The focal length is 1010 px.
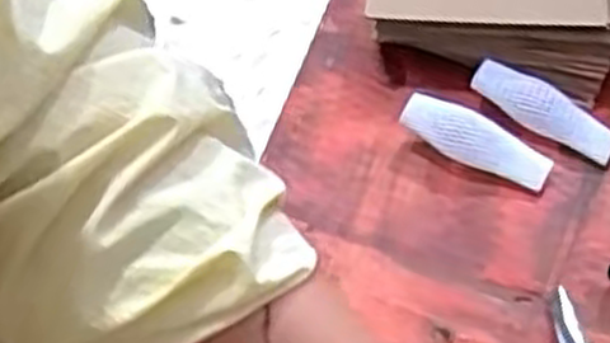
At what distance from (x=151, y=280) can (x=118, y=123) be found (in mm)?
49

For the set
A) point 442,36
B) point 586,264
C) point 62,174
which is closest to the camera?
point 62,174

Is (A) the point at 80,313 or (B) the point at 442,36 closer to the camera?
(A) the point at 80,313

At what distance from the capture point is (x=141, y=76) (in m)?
0.33

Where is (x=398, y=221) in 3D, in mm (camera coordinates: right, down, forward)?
(52, 27, 559)

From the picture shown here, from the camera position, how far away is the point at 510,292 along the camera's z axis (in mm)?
527

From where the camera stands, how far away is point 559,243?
1.779 feet

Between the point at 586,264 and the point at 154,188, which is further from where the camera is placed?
the point at 586,264

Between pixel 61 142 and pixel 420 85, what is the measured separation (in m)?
0.33

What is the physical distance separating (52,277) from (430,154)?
0.31 meters

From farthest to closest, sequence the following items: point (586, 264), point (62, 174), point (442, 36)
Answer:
point (442, 36), point (586, 264), point (62, 174)

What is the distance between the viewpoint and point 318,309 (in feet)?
1.07

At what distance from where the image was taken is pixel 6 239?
0.31 meters

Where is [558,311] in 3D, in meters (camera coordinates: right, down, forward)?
(0.131, 0.072, 0.518)

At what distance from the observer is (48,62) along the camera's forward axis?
29.9 cm

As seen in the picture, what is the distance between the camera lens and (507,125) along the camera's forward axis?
57.3cm

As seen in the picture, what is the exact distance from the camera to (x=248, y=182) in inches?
13.37

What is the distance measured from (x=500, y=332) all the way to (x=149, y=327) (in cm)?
25.1

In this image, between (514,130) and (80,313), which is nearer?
(80,313)

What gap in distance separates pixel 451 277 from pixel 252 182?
222mm

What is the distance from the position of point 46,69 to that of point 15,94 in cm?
1.1

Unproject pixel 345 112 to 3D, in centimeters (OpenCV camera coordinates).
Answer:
(2.4, -3.5, 60.0)

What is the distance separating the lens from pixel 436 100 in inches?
22.49
